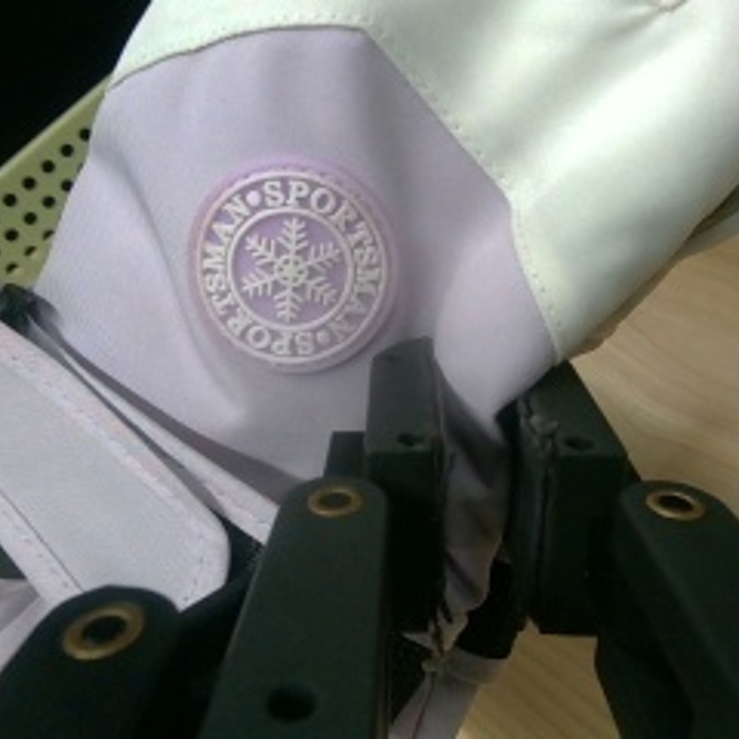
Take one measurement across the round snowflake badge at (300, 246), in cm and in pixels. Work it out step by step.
True size: about 2.6 cm
Endpoints: (248, 352), (335, 179)
Size in the image = sqrt((335 - 248)^2 + (352 - 179)^2) = 194 px
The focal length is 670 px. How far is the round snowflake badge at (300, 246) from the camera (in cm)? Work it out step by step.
Distance from the camera = focal length * true size / size in the image = 670 * 2.6 / 194 = 9.0 cm
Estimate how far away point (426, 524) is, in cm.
7.8
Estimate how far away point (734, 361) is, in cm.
25.9
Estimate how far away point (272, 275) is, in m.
0.090
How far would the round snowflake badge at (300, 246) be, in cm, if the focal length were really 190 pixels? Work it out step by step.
Distance from the camera = focal length * true size / size in the image = 190 * 2.6 / 194 = 2.5 cm
